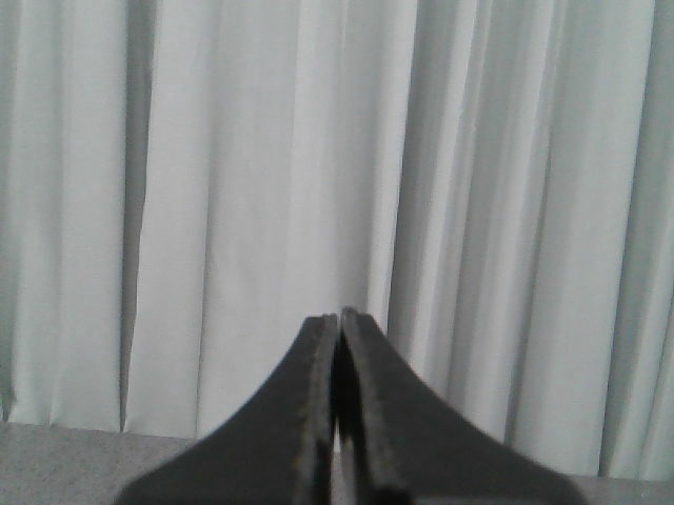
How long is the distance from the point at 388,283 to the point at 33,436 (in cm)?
46.5

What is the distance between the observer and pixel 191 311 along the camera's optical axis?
0.652 meters

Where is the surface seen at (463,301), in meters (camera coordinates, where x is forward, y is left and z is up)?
(0.732, -0.178, -0.102)

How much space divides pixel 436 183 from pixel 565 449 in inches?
16.01

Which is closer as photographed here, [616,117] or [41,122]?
[41,122]

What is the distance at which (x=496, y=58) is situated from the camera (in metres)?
0.696

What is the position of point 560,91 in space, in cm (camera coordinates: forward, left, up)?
(71.7, -30.7, 19.1)

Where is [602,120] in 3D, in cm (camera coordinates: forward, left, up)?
(71.5, -36.4, 15.0)

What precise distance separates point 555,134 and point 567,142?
20 mm

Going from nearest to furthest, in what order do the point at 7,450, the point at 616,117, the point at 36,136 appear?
the point at 7,450 < the point at 36,136 < the point at 616,117

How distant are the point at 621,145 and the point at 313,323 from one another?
0.715 metres

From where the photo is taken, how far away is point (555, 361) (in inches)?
28.64

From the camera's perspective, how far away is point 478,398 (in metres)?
0.709

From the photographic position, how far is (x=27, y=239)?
2.110 feet

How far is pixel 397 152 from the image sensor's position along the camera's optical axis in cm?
67.6

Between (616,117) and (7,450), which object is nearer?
(7,450)

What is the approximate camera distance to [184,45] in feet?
2.063

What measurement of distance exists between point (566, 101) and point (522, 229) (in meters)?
0.193

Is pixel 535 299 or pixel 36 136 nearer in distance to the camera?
pixel 36 136

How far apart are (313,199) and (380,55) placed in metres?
0.215

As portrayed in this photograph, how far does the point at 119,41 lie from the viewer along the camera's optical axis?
2.077ft

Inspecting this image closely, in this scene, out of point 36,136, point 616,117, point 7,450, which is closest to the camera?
point 7,450

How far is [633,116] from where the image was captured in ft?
2.289
